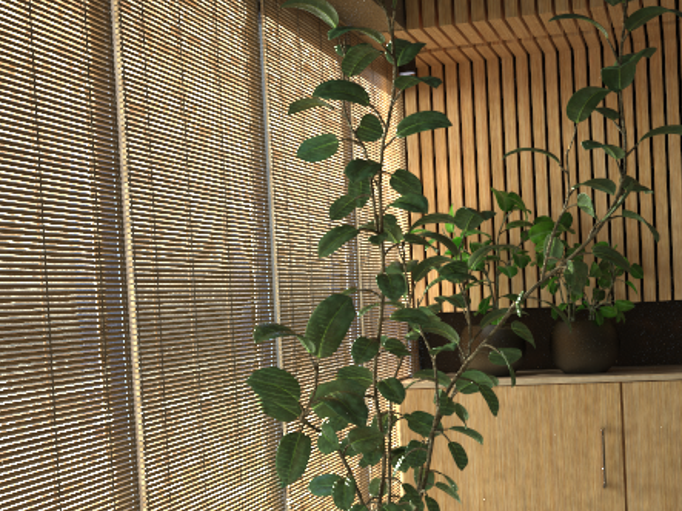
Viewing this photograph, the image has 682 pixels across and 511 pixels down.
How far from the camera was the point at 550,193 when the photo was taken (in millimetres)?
8123

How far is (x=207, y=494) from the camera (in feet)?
14.6

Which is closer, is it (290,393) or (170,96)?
(170,96)

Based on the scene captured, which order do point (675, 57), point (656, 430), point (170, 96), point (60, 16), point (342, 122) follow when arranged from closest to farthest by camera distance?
point (60, 16)
point (170, 96)
point (342, 122)
point (656, 430)
point (675, 57)

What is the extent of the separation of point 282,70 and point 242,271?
107 centimetres

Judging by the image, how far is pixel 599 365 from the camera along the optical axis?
742cm

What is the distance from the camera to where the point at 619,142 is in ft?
26.4

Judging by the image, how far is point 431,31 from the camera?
7066 millimetres

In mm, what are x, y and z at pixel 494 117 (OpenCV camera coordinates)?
(868, -777, 8010)

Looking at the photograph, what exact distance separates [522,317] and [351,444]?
305 centimetres

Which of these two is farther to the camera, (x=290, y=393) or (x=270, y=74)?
(x=270, y=74)

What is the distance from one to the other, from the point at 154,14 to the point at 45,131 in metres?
0.94

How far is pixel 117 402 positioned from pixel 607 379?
3989 mm

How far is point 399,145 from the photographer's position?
26.1 feet

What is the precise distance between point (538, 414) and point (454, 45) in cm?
205

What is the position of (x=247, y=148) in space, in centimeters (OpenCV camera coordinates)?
(-35, -40, 511)

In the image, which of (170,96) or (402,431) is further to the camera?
(402,431)

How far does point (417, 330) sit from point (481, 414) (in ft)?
4.97

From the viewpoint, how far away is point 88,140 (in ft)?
12.2

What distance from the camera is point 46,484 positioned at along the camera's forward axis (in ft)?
10.8

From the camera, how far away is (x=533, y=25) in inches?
280

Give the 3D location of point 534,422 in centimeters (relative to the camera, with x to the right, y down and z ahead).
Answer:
(102, 89, 731)

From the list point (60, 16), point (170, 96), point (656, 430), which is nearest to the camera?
point (60, 16)
